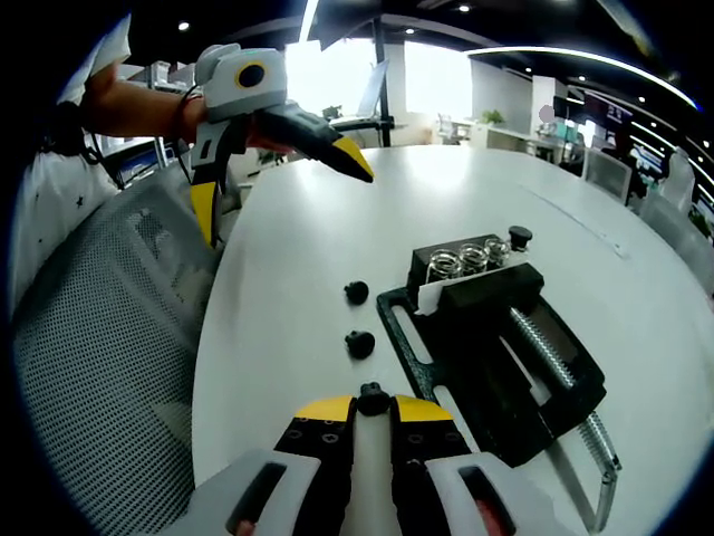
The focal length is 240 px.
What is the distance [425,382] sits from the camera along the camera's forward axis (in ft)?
0.428

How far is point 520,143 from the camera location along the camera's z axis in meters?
2.914

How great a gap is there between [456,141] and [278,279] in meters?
4.601

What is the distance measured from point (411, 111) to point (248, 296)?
5.000 meters

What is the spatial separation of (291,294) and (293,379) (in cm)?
8.4

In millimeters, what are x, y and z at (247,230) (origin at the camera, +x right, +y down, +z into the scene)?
(-179, -80, 311)

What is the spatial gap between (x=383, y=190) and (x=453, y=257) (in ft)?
0.921

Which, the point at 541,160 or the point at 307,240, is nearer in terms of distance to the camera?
the point at 307,240

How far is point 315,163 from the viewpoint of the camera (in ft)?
1.964

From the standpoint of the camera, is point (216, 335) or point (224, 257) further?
point (224, 257)

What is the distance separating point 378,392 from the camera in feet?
0.392

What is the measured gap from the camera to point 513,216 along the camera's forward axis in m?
0.303

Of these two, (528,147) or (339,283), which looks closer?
(339,283)

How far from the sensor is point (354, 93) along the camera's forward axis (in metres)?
3.250

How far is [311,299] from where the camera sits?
7.76 inches

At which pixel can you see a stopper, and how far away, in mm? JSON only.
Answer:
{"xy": [372, 396], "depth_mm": 118}

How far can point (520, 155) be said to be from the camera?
30.10 inches

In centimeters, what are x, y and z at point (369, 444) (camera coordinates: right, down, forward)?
(0.1, 8.9, 11.0)
